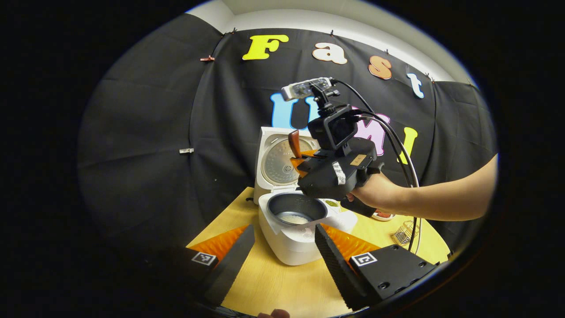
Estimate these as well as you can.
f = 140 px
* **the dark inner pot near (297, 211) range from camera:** 547 mm
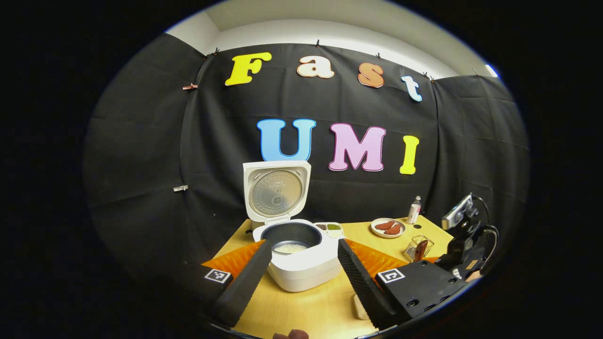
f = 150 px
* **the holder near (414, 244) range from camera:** 412 mm
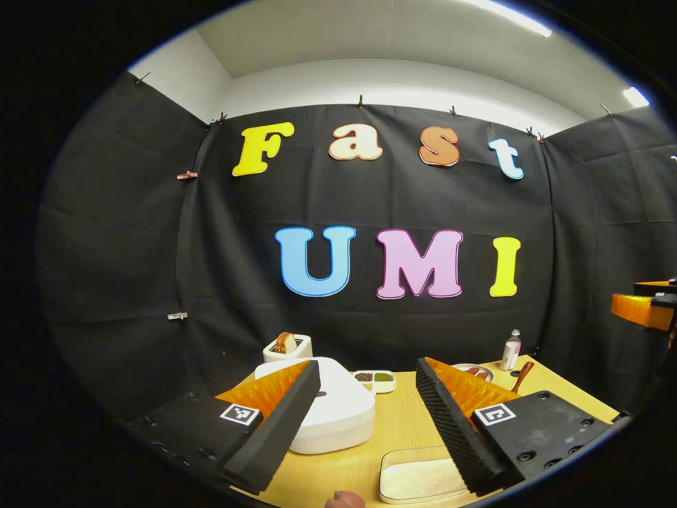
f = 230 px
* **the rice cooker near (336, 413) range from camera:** 330 mm
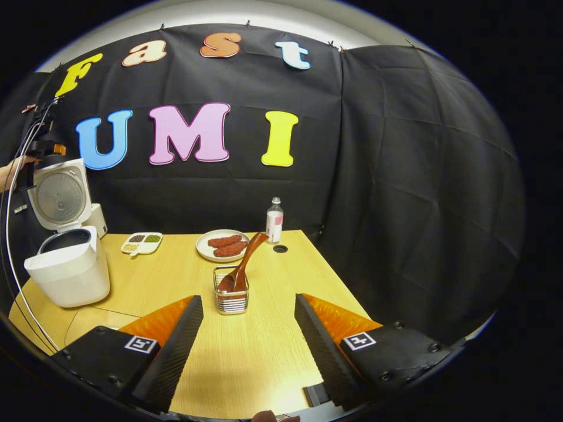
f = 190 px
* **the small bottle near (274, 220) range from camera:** 687 mm
